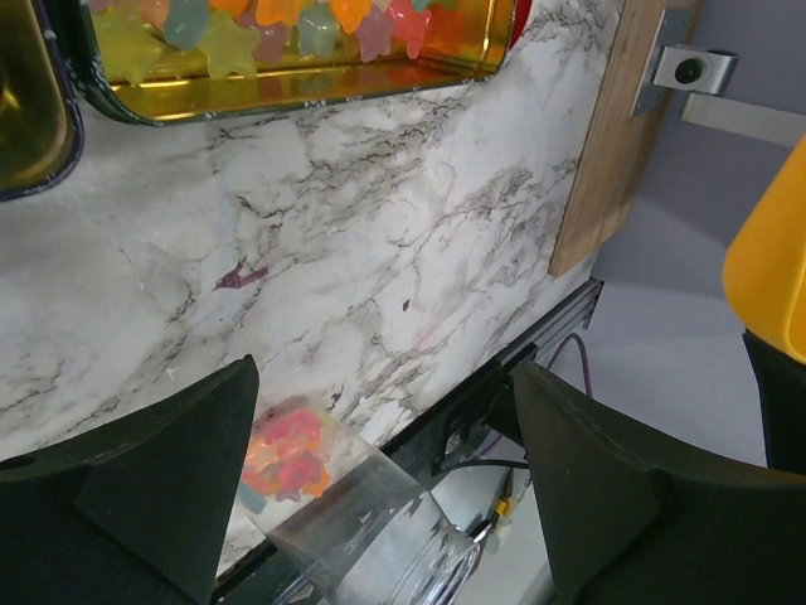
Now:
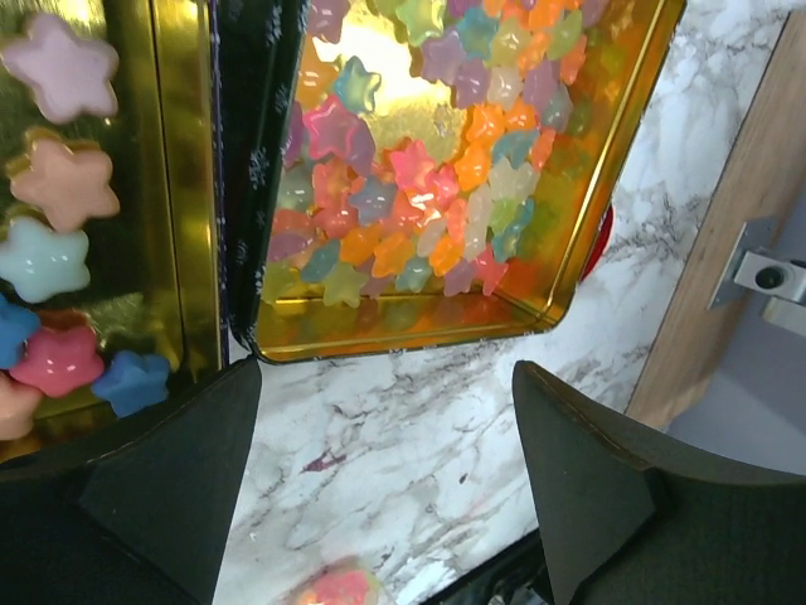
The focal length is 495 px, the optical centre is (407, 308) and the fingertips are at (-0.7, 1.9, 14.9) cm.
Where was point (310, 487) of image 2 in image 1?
[230, 309]
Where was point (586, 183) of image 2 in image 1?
out of view
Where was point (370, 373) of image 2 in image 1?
[278, 154]
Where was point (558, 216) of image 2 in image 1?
out of view
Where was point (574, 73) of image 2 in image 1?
out of view
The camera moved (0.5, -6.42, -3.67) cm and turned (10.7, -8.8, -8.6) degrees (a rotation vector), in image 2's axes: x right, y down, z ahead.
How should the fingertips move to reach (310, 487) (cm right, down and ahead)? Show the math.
Same point in image 1: (230, 309)
Lens distortion: small
With the camera's turn undone = (230, 309) rotated by (-10.7, 8.8, 8.6) degrees = (305, 380)
Disparity in y = 380 − 487 = -107 px
Pixels from centre = 380 − 308 = 72 px
Depth = (focal length × move down − pixels from centre × move ahead) ÷ disparity = (495 × (-6.42) − 72 × (-3.67)) ÷ (-107) = (-3177.9 − (-264.24)) ÷ (-107) = -2913.66 ÷ (-107) = 27.2 cm
Right of the camera = (x − centre x) × depth ÷ focal length = (310 − 407) × 27.2 ÷ 495 = -5.3 cm
Down from the camera = (y − centre y) × depth ÷ focal length = (487 − 308) × 27.2 ÷ 495 = 9.8 cm
Offset = (right, down, depth) − fingertips = (-5.3, 9.8, 27.2) − (-0.7, 1.9, 14.9) = (-4.6, 7.9, 12.3) cm
Between the fingers? no
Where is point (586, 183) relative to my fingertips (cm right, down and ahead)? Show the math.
Same point in image 1: out of view, so can't triangulate
Depth ≈ 24.1 cm
Right of the camera = (x − centre x) × depth ÷ focal length = (586 − 407) × 24.1 ÷ 495 = 8.7 cm
Down from the camera = (y − centre y) × depth ÷ focal length = (183 − 308) × 24.1 ÷ 495 = -6.1 cm
Offset = (right, down, depth) − fingertips = (8.7, -6.1, 24.1) − (-0.7, 1.9, 14.9) = (9.4, -8.0, 9.2) cm
Between the fingers? no
